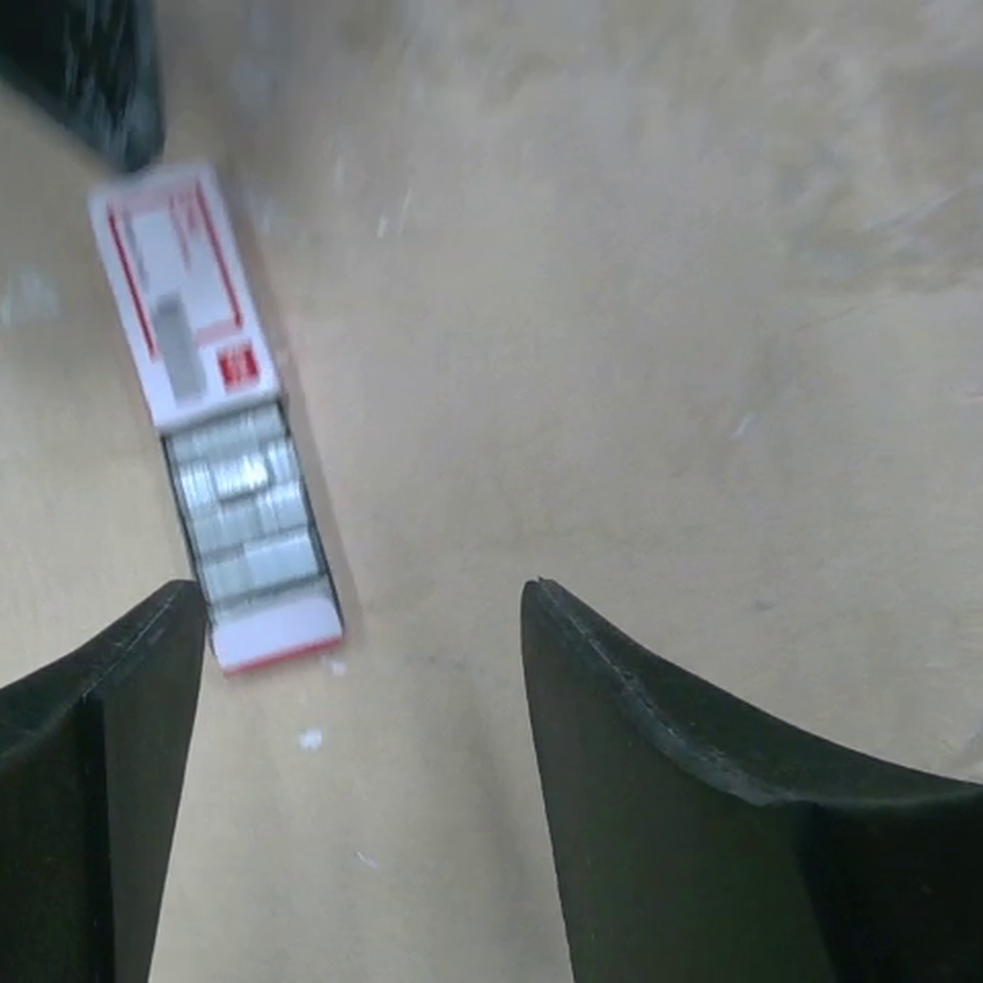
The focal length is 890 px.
Along the direction of approach, how far does the box at (164, 230) lie ahead of the tips? Tell me briefly. Still 130 mm.
How big is the sideways gap from the hand to the box at (164, 230), and which way? Tell me briefly. Should be 55 mm left.
